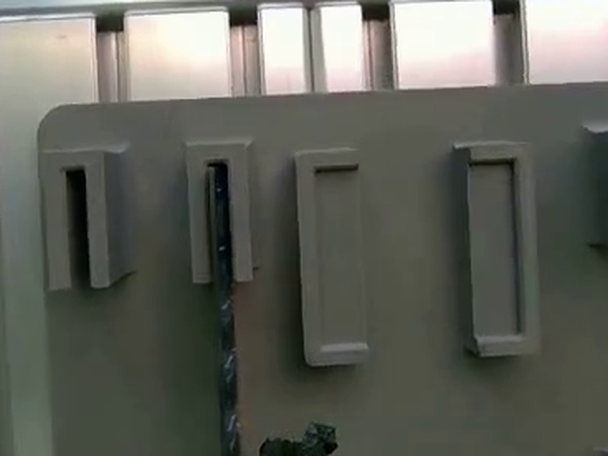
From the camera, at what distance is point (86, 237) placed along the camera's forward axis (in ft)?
0.55

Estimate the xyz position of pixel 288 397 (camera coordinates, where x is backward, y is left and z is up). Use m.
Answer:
(-0.193, 0.005, -0.049)

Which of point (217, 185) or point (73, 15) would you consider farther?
point (73, 15)

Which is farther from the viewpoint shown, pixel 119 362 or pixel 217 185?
pixel 119 362

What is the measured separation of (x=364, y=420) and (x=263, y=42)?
115 millimetres

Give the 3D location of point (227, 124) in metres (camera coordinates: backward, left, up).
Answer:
(-0.185, 0.022, 0.030)

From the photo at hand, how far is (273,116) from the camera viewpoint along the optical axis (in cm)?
18.7

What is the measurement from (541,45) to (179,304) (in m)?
0.13

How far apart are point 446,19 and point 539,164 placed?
0.167ft

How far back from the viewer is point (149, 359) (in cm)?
18.8

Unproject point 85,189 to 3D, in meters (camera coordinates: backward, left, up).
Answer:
(-0.166, 0.057, 0.010)

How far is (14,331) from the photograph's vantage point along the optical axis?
0.615 feet

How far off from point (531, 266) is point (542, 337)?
1.06 inches

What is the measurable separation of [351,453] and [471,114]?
0.343ft

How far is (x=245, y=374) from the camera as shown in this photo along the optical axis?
19.1 cm

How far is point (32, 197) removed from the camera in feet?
0.61

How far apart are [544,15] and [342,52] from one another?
62 millimetres

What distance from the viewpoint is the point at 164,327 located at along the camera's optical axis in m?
0.19

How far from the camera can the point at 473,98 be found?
19.3 centimetres

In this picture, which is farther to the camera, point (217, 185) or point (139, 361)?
point (139, 361)

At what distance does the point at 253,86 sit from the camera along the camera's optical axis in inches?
7.64
